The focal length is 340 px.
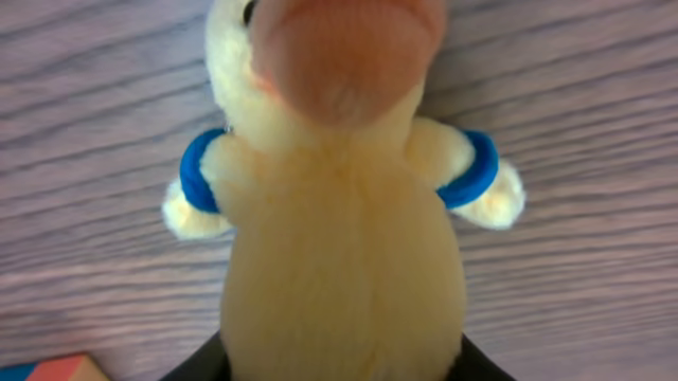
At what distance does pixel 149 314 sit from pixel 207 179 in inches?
4.57

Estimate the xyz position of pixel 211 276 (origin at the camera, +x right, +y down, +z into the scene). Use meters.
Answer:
(-0.055, 0.038, 0.150)

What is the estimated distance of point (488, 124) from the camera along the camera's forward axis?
0.397 feet

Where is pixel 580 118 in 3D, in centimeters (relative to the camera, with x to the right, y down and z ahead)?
(8.7, -2.5, 12.1)

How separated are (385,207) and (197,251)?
106 millimetres

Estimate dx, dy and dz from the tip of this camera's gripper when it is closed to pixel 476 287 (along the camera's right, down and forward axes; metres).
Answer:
(0.065, 0.011, 0.063)

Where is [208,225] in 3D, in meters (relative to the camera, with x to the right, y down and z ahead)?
(-0.036, 0.010, 0.096)

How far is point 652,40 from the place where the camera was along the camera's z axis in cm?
10.9

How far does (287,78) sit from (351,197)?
0.082 ft

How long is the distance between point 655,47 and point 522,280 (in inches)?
3.99

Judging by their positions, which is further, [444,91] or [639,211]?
[639,211]

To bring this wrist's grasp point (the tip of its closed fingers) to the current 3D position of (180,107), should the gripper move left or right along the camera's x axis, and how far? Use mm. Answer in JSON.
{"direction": "left", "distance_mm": 52}

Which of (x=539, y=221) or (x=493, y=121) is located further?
(x=539, y=221)

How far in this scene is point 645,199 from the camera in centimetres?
13.8

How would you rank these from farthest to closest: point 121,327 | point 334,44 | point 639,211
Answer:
point 121,327 > point 639,211 > point 334,44

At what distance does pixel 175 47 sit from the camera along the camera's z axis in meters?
0.106

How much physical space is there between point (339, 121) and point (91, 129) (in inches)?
3.95

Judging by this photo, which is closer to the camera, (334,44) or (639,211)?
(334,44)

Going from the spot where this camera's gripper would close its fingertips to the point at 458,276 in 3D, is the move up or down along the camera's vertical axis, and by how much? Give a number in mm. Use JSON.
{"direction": "up", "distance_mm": 18}

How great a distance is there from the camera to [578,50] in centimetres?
11.0

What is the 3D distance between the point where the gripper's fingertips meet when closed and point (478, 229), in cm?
7.8

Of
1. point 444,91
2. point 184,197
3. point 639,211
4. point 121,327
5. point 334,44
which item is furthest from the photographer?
point 121,327

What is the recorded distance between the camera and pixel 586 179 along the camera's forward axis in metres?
0.133

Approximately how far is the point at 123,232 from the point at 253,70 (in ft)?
0.348

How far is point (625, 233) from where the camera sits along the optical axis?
0.146 metres

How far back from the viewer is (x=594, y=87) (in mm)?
116

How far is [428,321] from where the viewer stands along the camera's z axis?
0.059 m
